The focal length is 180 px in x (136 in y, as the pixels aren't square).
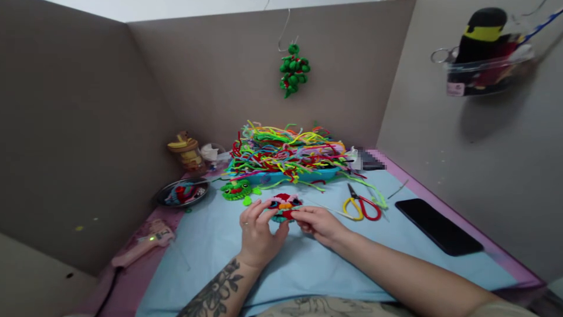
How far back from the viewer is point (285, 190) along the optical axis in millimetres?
574

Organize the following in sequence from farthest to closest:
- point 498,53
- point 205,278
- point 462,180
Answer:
point 462,180 → point 205,278 → point 498,53

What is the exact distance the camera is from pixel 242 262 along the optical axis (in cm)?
32.9

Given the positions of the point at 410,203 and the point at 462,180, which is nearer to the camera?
the point at 462,180

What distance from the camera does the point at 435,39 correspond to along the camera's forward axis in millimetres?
443

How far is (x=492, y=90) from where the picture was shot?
29.3 centimetres

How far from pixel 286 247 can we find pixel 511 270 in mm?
400

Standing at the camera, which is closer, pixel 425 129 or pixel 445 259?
pixel 445 259

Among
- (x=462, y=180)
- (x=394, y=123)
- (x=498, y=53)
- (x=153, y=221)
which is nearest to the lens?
(x=498, y=53)

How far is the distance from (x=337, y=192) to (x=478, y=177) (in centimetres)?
30.6

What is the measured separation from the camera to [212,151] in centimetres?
69.8

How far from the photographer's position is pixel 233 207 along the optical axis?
52.2 cm

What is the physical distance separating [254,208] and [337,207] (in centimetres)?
25.1

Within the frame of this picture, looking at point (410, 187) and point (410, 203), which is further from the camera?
point (410, 187)

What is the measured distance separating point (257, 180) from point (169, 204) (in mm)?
261

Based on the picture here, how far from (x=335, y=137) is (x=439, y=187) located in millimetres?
394

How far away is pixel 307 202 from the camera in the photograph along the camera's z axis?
0.52m

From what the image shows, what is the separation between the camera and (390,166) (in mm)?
649

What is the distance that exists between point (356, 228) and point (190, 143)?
22.78 inches

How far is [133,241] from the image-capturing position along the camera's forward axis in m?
0.45

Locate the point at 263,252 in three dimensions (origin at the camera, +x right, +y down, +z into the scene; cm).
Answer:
(-3.0, 21.0, 32.3)

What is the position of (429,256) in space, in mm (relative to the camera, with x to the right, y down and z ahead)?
(286, 250, 368)

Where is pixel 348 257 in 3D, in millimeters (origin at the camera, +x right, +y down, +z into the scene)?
(122, 238, 346)
